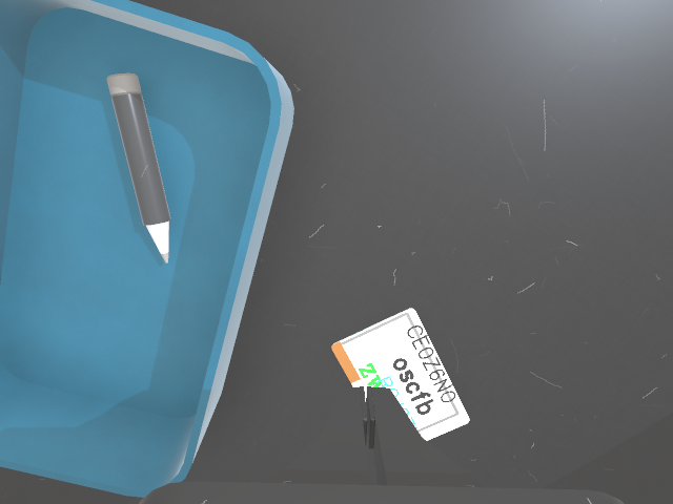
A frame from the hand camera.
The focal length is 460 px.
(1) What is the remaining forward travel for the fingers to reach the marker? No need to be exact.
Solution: 0.12m
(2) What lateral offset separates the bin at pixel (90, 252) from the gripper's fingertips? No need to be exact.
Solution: Left: 0.14m
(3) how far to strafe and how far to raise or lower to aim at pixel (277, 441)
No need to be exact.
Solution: Left: 0.05m / down: 0.12m
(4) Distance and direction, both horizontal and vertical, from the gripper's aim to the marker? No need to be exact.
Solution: Left: 0.10m / up: 0.06m
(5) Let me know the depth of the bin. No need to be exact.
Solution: 0.25m
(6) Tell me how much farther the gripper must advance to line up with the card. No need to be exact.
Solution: 0.13m
